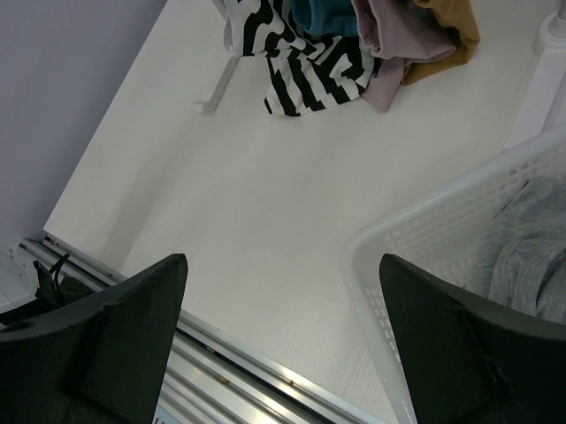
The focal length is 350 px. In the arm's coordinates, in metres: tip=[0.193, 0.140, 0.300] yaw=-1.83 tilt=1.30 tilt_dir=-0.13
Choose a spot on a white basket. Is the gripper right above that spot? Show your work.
White basket: pixel (435, 233)
Spot straight below the gripper: (375, 313)
Gap right in the image ≈ 0.060 m
Gap up in the image ≈ 0.078 m
Image right, in the arm's axes = (cos(yaw), sin(yaw)) = (cos(-1.83), sin(-1.83)) = (-0.256, -0.967)
Image up, in the arm's axes = (-sin(yaw), cos(yaw)) = (0.967, -0.256)
Move = gap right × image right + gap up × image up = 0.060 × (-0.256, -0.967) + 0.078 × (0.967, -0.256) = (0.060, -0.078) m
New position = tip + move = (0.193, 0.140) + (0.060, -0.078) = (0.253, 0.062) m
Length of the move = √(0.060² + (-0.078)²) = 0.098 m
Lined up (within 0.02 m)? 0.098 ≥ 0.02, so no
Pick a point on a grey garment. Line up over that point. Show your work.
Grey garment: pixel (519, 264)
Spot straight below the gripper: (375, 313)
Gap right in the image ≈ 0.118 m
Gap up in the image ≈ 0.030 m
Image right, in the arm's axes = (cos(yaw), sin(yaw)) = (cos(-1.83), sin(-1.83)) = (-0.256, -0.967)
Image up, in the arm's axes = (-sin(yaw), cos(yaw)) = (0.967, -0.256)
Move = gap right × image right + gap up × image up = 0.118 × (-0.256, -0.967) + 0.030 × (0.967, -0.256) = (-0.001, -0.122) m
New position = tip + move = (0.193, 0.140) + (-0.001, -0.122) = (0.192, 0.018) m
Length of the move = √((-0.001)² + (-0.122)²) = 0.122 m
Already lined up (within 0.02 m)? 0.122 ≥ 0.02, so no
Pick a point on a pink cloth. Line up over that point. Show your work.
Pink cloth: pixel (401, 33)
Spot straight below the gripper: (375, 313)
Gap right in the image ≈ 0.065 m
Gap up in the image ≈ 0.279 m
Image right, in the arm's axes = (cos(yaw), sin(yaw)) = (cos(-1.83), sin(-1.83)) = (-0.256, -0.967)
Image up, in the arm's axes = (-sin(yaw), cos(yaw)) = (0.967, -0.256)
Move = gap right × image right + gap up × image up = 0.065 × (-0.256, -0.967) + 0.279 × (0.967, -0.256) = (0.253, -0.134) m
New position = tip + move = (0.193, 0.140) + (0.253, -0.134) = (0.446, 0.006) m
Length of the move = √(0.253² + (-0.134)²) = 0.286 m
Already lined up (within 0.02 m)? 0.286 ≥ 0.02, so no
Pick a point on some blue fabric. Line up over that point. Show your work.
Blue fabric: pixel (321, 18)
Spot straight below the gripper: (375, 313)
Gap right in the image ≈ -0.012 m
Gap up in the image ≈ 0.307 m
Image right, in the arm's axes = (cos(yaw), sin(yaw)) = (cos(-1.83), sin(-1.83)) = (-0.256, -0.967)
Image up, in the arm's axes = (-sin(yaw), cos(yaw)) = (0.967, -0.256)
Move = gap right × image right + gap up × image up = -0.012 × (-0.256, -0.967) + 0.307 × (0.967, -0.256) = (0.300, -0.067) m
New position = tip + move = (0.193, 0.140) + (0.300, -0.067) = (0.493, 0.073) m
Length of the move = √(0.300² + (-0.067)²) = 0.307 m
Already lined up (within 0.02 m)? 0.307 ≥ 0.02, so no
